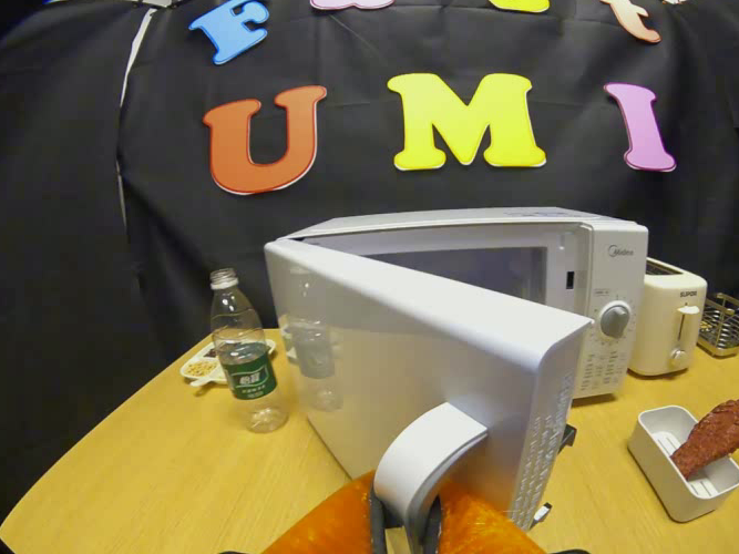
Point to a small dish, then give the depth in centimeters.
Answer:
[202,367], 53.8 centimeters

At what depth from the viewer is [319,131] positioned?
732 mm

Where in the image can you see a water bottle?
(246, 365)

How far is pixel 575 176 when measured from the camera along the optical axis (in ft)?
2.257

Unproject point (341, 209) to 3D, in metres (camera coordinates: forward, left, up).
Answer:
(0.757, 0.062, 0.166)

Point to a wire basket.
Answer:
(721, 325)

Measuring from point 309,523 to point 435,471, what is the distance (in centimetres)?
4.4

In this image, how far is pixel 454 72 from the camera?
0.687 metres

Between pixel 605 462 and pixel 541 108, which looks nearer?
pixel 605 462

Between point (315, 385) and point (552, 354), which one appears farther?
point (315, 385)

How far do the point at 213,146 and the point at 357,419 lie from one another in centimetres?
78.8

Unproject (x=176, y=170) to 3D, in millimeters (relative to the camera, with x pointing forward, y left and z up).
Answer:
(730, 467, 304)

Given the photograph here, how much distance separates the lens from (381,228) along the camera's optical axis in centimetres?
34.5

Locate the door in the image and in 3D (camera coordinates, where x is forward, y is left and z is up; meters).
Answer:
(426, 360), at (0.123, -0.020, -0.034)

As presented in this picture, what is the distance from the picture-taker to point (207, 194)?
74.7 centimetres

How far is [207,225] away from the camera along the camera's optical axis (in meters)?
0.758

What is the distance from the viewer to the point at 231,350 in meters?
0.356

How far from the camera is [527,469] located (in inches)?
3.74

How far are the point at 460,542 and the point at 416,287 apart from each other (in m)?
0.106

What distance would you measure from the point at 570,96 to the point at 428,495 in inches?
37.03

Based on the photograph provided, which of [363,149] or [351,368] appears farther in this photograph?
[363,149]

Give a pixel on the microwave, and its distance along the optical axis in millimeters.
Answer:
(580,259), 311 millimeters
